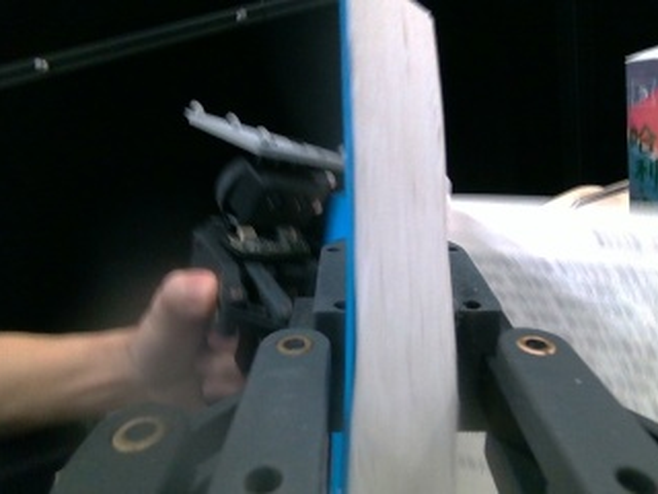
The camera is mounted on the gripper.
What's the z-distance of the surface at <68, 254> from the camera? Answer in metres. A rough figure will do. 1.21 metres
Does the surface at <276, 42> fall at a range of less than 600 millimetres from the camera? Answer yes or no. no
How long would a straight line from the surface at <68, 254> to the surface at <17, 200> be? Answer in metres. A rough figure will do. 0.17 metres
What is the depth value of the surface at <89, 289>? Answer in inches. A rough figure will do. 49 inches
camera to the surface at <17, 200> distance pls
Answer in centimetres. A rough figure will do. 113 centimetres
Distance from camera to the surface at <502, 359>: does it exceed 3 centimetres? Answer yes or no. yes
